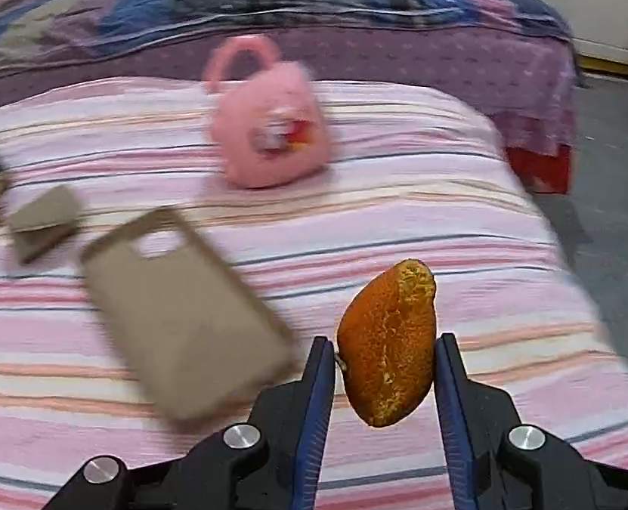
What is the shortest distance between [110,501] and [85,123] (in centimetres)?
40.1

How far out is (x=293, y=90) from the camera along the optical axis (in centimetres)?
27.7

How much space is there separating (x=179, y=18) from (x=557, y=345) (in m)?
0.859

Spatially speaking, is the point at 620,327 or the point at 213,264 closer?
the point at 213,264

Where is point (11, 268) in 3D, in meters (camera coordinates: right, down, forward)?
(-0.202, 0.011, 0.264)

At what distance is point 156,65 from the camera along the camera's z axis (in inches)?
31.80

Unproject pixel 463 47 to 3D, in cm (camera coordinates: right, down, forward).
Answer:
(27.1, -38.8, 78.0)

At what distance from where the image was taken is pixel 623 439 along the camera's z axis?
160 mm

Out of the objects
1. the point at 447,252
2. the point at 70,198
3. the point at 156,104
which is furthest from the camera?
the point at 156,104

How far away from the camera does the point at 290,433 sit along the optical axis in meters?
0.081

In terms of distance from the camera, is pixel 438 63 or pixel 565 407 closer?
pixel 565 407

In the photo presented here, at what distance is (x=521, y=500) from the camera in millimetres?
61

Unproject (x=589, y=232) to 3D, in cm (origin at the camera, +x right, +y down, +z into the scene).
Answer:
(70.3, -5.4, 104.9)

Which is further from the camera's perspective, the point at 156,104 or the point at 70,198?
the point at 156,104

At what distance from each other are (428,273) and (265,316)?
122 mm

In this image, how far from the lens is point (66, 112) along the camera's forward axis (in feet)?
1.303

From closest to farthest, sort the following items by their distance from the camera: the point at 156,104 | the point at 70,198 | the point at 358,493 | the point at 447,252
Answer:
the point at 358,493
the point at 447,252
the point at 70,198
the point at 156,104

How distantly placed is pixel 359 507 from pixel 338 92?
0.350m

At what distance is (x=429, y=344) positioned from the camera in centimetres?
10.8

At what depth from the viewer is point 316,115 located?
281 millimetres

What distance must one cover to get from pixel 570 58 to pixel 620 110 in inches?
50.09

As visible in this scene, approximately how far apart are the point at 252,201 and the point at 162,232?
63 mm

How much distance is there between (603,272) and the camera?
0.935 meters
